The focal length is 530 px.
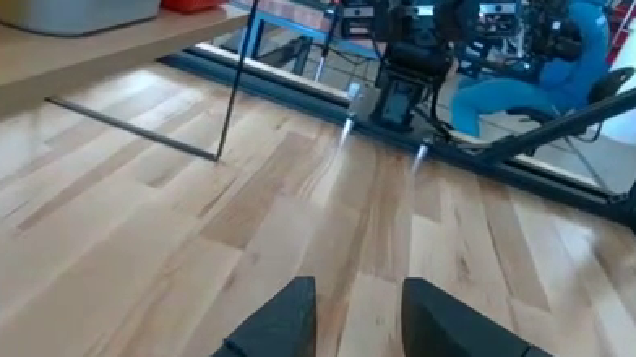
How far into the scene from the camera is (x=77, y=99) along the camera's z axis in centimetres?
56.3

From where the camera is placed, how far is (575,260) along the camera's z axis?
573mm

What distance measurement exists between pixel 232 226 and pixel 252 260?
0.151ft

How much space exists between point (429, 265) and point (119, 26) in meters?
0.314

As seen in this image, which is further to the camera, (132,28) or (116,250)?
(116,250)

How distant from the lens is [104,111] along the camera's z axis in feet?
1.828

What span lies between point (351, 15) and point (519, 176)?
347 millimetres

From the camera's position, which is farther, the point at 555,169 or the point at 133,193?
the point at 555,169

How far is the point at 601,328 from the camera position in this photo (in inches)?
17.86

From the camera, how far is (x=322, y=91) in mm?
814

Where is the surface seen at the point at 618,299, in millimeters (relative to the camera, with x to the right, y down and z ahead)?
(304, 122, 518)

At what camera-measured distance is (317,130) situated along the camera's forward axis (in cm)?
70.6

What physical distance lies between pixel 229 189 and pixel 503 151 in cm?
43.5

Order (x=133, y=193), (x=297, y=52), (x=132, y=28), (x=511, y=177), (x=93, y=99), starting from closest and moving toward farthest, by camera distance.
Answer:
(x=132, y=28), (x=133, y=193), (x=93, y=99), (x=511, y=177), (x=297, y=52)

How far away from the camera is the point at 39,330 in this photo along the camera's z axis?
28.0cm

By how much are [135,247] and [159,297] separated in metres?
0.055

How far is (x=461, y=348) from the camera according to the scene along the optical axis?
0.073 metres

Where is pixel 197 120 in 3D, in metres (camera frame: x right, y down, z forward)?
(-0.138, -0.065, 0.610)

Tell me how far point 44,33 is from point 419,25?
39.4cm

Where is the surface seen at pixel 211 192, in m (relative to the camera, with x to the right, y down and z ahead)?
(-0.095, 0.013, 0.471)

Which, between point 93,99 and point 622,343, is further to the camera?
point 93,99

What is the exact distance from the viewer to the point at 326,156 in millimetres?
631

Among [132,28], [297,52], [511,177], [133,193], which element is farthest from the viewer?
[297,52]
